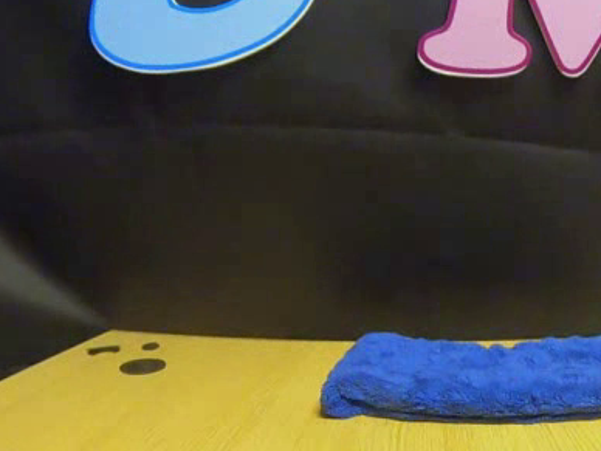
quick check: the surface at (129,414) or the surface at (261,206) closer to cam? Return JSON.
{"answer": "surface at (129,414)"}

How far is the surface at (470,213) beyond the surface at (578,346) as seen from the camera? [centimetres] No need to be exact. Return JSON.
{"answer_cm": 9}

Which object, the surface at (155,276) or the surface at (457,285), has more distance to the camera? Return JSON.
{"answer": "surface at (155,276)"}

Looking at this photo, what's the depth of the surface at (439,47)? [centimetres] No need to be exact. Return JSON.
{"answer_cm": 47}

